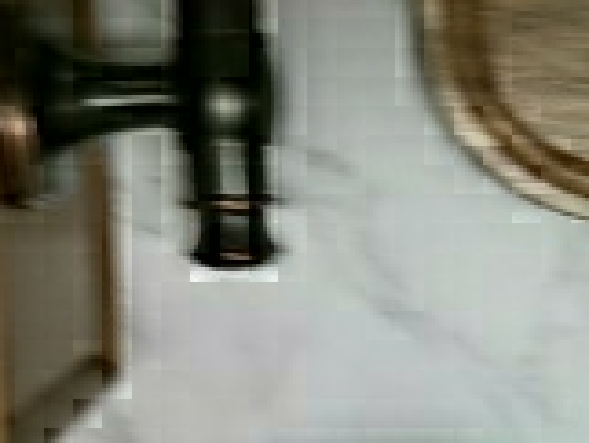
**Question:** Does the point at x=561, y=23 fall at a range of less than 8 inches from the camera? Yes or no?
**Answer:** no

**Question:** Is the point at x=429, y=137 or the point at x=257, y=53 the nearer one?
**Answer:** the point at x=257, y=53

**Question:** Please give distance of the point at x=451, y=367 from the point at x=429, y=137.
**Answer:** approx. 2.8 inches

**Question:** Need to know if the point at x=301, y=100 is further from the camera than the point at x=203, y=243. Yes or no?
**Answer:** yes

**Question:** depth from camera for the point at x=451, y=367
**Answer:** approx. 13.9 inches

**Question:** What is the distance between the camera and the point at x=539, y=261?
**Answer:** approx. 13.7 inches

